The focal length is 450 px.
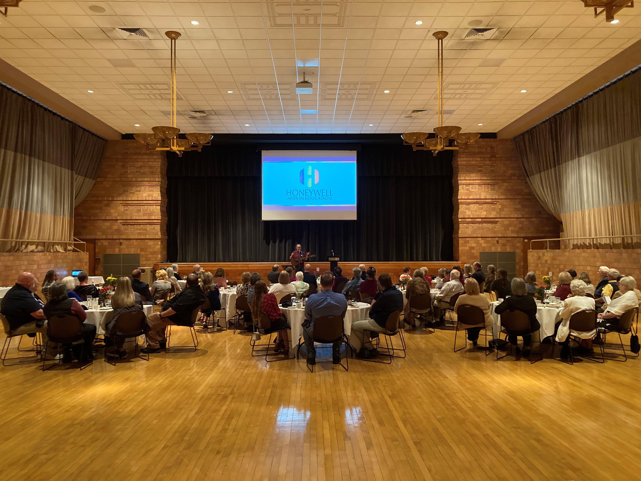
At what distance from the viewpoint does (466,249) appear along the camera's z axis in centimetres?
1582

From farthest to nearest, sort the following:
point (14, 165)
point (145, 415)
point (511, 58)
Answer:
point (14, 165) > point (511, 58) > point (145, 415)

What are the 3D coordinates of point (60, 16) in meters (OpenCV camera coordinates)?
(-4.39, -3.77, 7.60)

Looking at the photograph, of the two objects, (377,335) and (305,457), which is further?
(377,335)

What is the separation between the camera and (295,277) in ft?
34.7

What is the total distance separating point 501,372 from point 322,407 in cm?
263

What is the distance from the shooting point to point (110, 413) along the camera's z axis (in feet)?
14.6

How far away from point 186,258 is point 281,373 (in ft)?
39.6

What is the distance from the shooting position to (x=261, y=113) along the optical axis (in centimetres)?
1333

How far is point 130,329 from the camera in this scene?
6.11 meters

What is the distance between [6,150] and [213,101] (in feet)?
16.9

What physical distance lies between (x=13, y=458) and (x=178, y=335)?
5.01 meters

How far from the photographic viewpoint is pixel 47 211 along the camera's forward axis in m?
12.8

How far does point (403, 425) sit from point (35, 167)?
12.2m

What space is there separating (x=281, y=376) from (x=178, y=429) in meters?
1.84

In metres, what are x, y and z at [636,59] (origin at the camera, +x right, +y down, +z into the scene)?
(6.39, -3.65, 9.12)

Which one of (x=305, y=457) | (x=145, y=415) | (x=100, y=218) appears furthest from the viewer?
(x=100, y=218)

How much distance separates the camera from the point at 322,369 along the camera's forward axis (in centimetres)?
600

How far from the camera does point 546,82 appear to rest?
10859 millimetres

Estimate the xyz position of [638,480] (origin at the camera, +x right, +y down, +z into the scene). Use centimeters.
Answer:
(218, 164, 309)

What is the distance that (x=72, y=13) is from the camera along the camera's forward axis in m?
7.50

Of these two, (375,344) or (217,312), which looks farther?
(217,312)

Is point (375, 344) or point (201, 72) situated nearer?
point (375, 344)
